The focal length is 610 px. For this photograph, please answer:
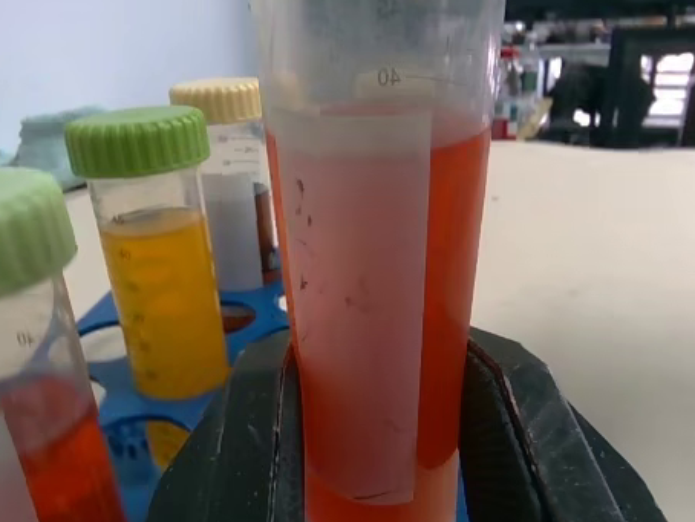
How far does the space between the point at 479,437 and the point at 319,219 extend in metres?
0.037

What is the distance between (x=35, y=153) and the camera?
0.565 m

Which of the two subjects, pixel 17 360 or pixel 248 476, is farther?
pixel 17 360

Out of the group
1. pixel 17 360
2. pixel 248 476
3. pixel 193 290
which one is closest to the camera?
pixel 248 476

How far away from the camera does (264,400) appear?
0.248 feet

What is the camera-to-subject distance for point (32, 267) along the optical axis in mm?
83

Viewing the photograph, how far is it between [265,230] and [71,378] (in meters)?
0.134

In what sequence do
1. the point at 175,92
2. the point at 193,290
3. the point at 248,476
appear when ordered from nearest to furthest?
the point at 248,476, the point at 193,290, the point at 175,92

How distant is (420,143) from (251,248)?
15.9cm

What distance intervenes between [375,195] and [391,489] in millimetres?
44

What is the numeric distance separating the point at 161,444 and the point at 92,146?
78mm

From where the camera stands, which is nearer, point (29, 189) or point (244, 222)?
point (29, 189)

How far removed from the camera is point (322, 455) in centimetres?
8.8

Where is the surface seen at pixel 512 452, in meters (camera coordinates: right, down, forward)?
(0.018, 0.021, 0.067)

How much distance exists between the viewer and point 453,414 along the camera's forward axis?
0.283ft

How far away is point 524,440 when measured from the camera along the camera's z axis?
66 millimetres

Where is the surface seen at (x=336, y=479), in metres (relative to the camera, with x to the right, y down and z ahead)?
(-0.002, 0.033, 0.088)

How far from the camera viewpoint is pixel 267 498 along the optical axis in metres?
0.058

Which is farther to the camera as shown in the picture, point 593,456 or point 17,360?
point 17,360

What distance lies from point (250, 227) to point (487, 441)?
15.5cm

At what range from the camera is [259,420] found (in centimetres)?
7.2

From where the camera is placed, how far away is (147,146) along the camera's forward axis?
13.8 cm

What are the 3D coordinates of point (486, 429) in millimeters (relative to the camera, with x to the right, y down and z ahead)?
(18, 22, 78)
